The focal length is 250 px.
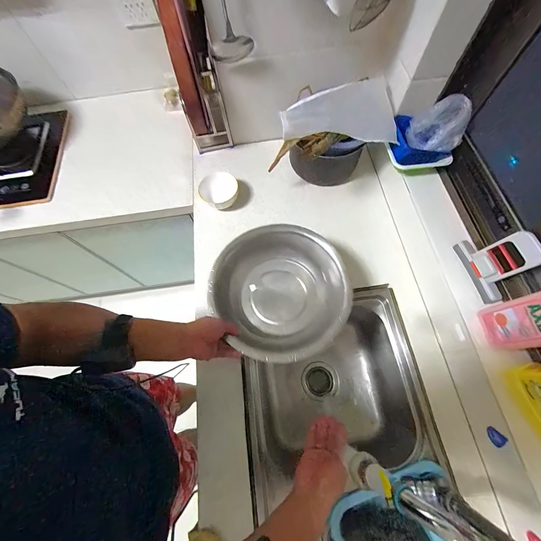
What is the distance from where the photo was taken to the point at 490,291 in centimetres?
53.3

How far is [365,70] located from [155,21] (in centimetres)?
67.8

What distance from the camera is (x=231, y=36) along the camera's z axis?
59.8 cm

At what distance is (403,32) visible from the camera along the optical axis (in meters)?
0.600

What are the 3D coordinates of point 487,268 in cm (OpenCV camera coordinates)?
(45.5, -0.4, 53.1)

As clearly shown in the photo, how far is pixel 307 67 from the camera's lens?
0.616 metres

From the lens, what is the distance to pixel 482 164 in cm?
60.8

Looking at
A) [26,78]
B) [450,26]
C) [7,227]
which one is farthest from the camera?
[26,78]

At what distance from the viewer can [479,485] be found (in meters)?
0.514

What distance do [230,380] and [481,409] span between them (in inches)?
24.00

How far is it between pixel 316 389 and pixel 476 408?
1.297 feet

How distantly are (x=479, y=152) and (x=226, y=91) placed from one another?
0.669 metres

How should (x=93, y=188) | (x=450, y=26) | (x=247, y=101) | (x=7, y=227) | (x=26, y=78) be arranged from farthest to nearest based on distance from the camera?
(x=93, y=188) → (x=26, y=78) → (x=7, y=227) → (x=247, y=101) → (x=450, y=26)

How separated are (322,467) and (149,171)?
144.6 centimetres

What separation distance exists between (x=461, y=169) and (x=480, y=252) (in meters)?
0.237

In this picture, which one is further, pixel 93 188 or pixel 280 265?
pixel 93 188

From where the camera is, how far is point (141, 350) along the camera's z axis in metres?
0.423

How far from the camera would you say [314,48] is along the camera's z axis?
576 mm

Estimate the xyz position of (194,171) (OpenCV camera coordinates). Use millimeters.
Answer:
(-265, -345, 880)

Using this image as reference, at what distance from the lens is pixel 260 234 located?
627 millimetres

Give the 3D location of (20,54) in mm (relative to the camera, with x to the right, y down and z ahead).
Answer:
(-879, -758, 888)

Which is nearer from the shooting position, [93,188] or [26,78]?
[26,78]

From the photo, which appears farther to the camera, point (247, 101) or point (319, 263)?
point (247, 101)
